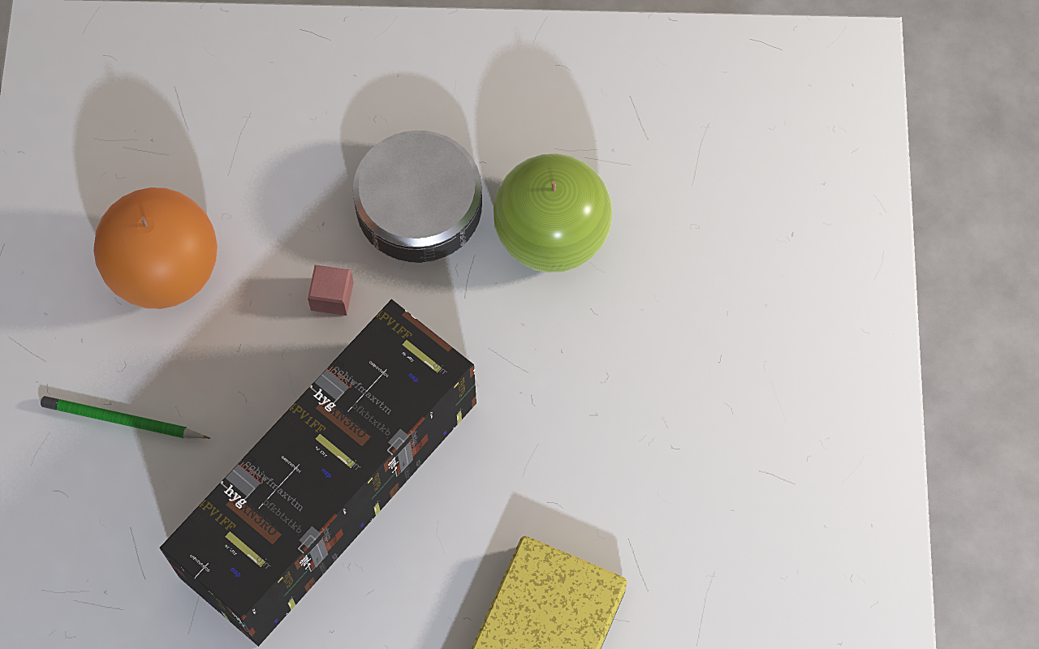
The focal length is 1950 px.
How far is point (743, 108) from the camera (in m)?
1.344
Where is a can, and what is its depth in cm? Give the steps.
Position in the image: (418, 196)
Edge pixels: (417, 131), (417, 262)
Span in pixels = 262 - 131 = 131 px
True span ≈ 8.8 cm
Depth = focal length × true span / span in pixels = 1950 × 8.8 / 131 = 131.0 cm
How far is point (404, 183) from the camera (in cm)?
128.4
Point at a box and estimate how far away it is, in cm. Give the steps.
Position in the image: (322, 472)
Edge pixels: (206, 600), (441, 338)
Span in pixels = √((441 - 206)² + (600 - 338)²) = 352 px
True span ≈ 21.2 cm
Depth = focal length × true span / span in pixels = 1950 × 21.2 / 352 = 117.4 cm
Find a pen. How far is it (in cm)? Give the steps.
Position in the image: (119, 418)
Edge pixels: (40, 400), (209, 438)
Span in pixels = √((209 - 40)² + (438 - 400)²) = 173 px
True span ≈ 11.3 cm
Depth = focal length × true span / span in pixels = 1950 × 11.3 / 173 = 127.4 cm
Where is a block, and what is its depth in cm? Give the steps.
Position in the image: (330, 290)
Edge pixels: (327, 313), (334, 268)
Span in pixels = √((334 - 327)² + (313 - 268)²) = 46 px
True span ≈ 3.0 cm
Depth = focal length × true span / span in pixels = 1950 × 3.0 / 46 = 127.2 cm
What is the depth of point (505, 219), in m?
1.253
